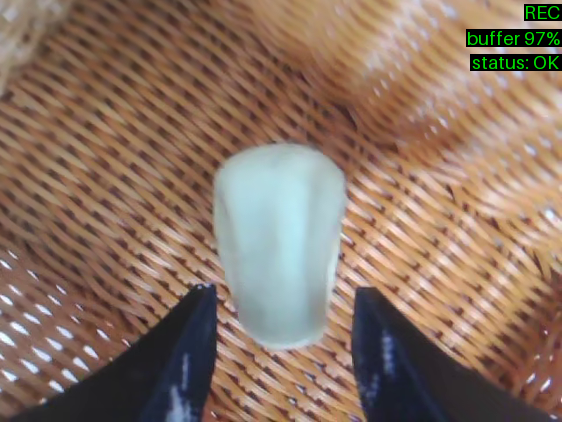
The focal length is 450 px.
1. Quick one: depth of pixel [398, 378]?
83 millimetres
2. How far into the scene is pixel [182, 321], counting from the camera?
95 millimetres
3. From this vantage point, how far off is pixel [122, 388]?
72 millimetres
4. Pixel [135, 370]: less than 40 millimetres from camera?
no
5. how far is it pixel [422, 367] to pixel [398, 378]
5 millimetres
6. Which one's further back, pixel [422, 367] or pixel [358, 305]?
pixel [358, 305]
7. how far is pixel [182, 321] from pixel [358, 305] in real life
43 millimetres
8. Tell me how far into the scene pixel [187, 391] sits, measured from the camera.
92 millimetres
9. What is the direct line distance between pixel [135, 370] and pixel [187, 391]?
18 millimetres
